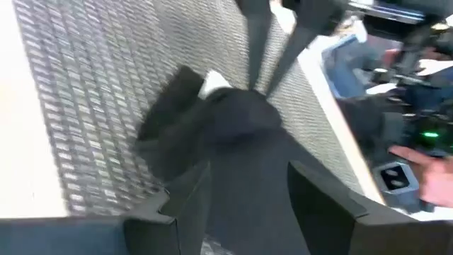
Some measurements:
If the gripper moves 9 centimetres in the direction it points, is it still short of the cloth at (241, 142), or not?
no

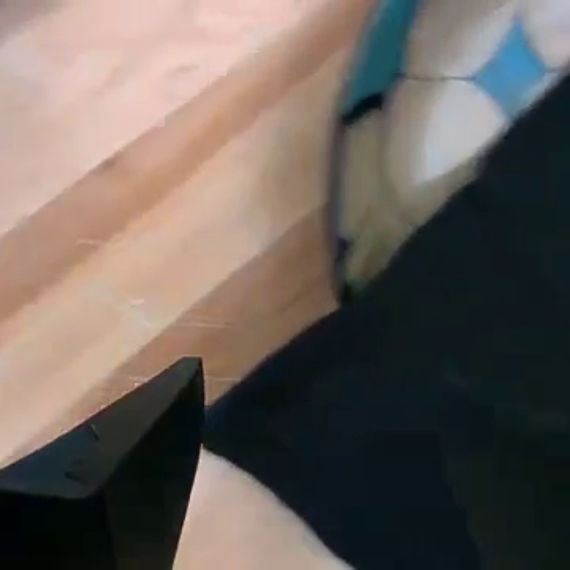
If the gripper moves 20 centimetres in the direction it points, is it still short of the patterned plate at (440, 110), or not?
no

